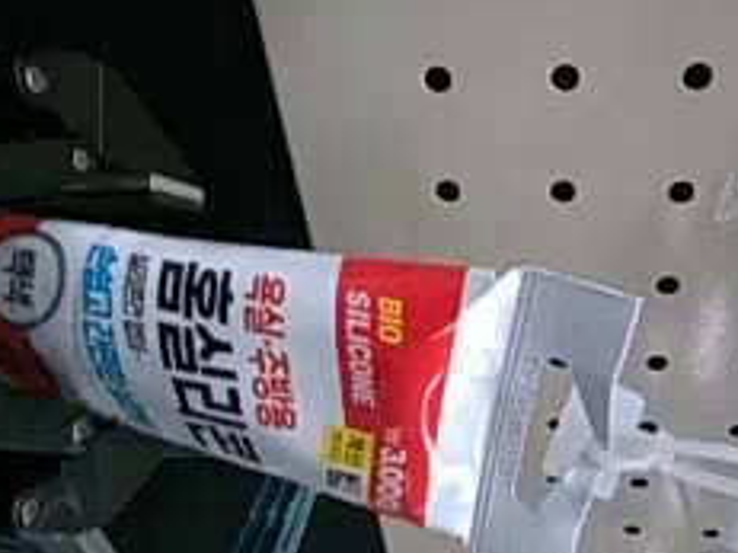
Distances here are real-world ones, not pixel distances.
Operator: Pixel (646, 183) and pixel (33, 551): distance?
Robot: 10.9 in
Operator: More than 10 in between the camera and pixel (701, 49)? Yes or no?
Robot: No
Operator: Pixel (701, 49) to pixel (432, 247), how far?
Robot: 3.2 in
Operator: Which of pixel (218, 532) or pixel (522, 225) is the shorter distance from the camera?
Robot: Pixel (522, 225)
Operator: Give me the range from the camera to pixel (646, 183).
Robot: 6.3 in
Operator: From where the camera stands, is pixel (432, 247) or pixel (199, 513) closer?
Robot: Pixel (432, 247)
